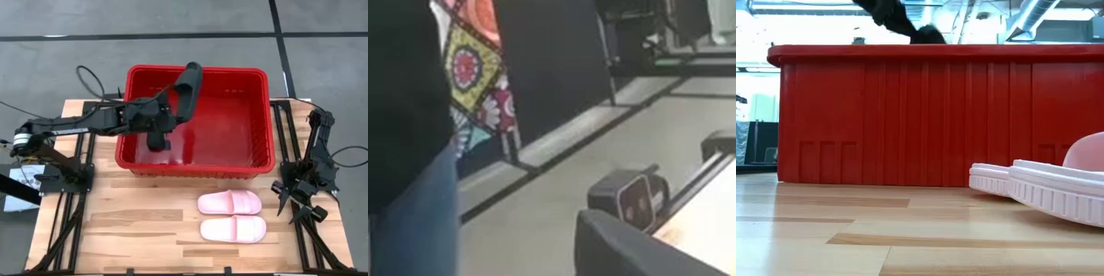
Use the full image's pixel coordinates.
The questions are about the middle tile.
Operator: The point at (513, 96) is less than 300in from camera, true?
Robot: Yes.
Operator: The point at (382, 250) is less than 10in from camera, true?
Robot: No.
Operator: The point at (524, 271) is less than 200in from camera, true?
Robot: Yes.
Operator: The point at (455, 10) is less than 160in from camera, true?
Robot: Yes.
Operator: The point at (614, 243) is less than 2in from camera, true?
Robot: No.
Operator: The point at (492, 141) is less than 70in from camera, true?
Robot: No.
